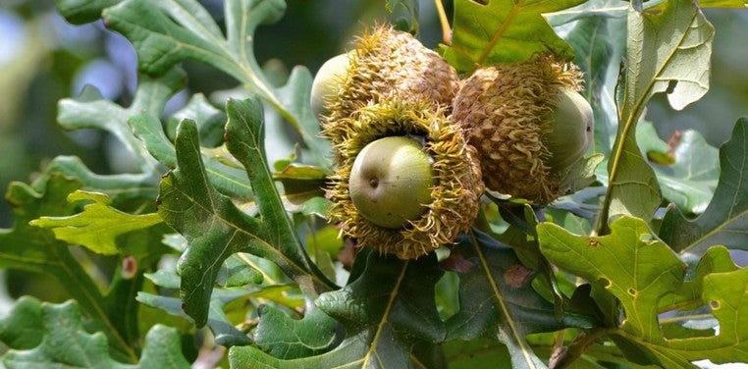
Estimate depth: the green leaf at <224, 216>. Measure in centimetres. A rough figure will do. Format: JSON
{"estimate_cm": 39}
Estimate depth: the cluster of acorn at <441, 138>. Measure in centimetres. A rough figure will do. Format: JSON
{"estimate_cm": 39}
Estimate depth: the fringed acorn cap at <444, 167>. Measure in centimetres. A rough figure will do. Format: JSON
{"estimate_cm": 38}
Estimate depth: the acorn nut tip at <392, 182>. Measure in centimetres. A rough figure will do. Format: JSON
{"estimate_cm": 38}
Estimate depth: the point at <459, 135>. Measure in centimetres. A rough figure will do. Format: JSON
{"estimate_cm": 39}
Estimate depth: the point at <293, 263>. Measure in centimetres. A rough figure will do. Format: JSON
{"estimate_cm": 41}
